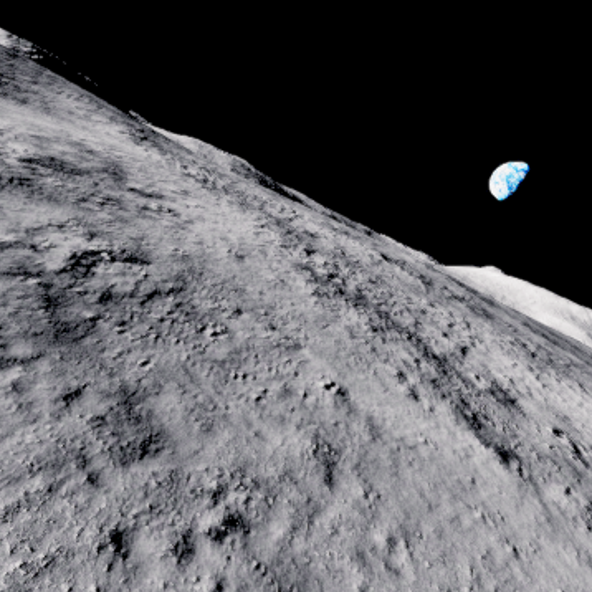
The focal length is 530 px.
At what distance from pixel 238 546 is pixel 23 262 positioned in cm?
1090

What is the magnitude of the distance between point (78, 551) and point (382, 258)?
174 feet

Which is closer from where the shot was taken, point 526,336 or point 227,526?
point 227,526

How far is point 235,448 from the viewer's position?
1280cm

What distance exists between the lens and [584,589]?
12959 millimetres

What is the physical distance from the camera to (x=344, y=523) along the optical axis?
39.2 ft

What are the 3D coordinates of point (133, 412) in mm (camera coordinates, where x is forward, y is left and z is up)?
(12522, 3344, -2372)

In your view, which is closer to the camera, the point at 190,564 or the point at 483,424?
the point at 190,564

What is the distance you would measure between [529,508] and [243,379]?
9.07 meters

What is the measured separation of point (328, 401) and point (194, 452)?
5.63 metres

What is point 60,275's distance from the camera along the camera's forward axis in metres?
17.1

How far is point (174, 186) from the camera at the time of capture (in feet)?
138

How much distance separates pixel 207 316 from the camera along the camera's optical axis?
62.1 ft

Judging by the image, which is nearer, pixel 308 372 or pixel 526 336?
pixel 308 372

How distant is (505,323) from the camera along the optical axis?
185 ft

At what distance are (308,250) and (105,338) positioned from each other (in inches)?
1041

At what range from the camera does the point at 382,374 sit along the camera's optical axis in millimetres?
20920

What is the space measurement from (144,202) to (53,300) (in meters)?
16.2

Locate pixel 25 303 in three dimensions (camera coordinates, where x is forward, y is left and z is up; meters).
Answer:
(14.77, 6.65, -0.04)

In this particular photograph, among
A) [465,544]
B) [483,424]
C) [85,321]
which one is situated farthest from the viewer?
[483,424]

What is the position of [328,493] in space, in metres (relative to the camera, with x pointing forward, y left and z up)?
(12.63, -0.83, -4.31)

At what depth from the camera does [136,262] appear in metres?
20.8

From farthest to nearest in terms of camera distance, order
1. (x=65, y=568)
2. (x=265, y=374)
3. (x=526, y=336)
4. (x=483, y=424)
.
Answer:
1. (x=526, y=336)
2. (x=483, y=424)
3. (x=265, y=374)
4. (x=65, y=568)
